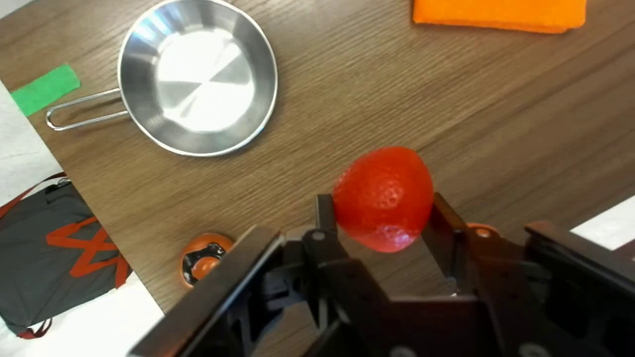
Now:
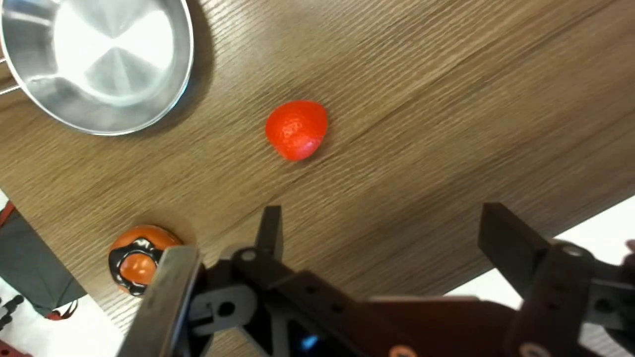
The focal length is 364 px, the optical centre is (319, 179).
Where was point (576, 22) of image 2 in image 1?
[551, 93]
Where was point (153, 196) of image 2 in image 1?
[220, 208]
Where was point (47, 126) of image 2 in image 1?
[135, 146]
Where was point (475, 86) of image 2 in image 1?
[480, 134]
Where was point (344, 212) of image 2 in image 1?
hidden
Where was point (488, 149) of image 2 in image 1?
[488, 182]
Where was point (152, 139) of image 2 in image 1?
[225, 161]
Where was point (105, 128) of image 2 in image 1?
[190, 150]
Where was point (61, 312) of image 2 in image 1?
[34, 330]
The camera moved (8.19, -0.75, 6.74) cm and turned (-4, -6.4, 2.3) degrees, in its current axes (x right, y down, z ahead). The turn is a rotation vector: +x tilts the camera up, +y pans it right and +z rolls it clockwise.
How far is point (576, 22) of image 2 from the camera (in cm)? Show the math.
Match in image 1: (551, 93)
Lens distortion: small
Without the rotation = (551, 93) rotated by (4, 6.4, -2.3) degrees = (614, 46)
Parallax in x = 614 - 576 = 38 px
Pixels from centre = 614 - 319 = 295 px
Depth = (focal length * move right - pixels from centre * move ahead) / parallax = (364 * 8.19 - 295 * 6.74) / 38 = (2981.16 - 1988.3) / 38 = 992.86 / 38 = 26.1 cm
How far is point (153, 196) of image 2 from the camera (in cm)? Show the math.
Match in image 1: (220, 208)
Lens distortion: small
Without the rotation = (220, 208) rotated by (4, 6.4, -2.3) degrees = (264, 185)
Parallax in x = 264 - 153 = 111 px
Pixels from centre = 264 - 319 = -55 px
Depth = (focal length * move right - pixels from centre * move ahead) / parallax = (364 * 8.19 - (-55) * 6.74) / 111 = (2981.16 - (-370.7)) / 111 = 3351.86 / 111 = 30.2 cm
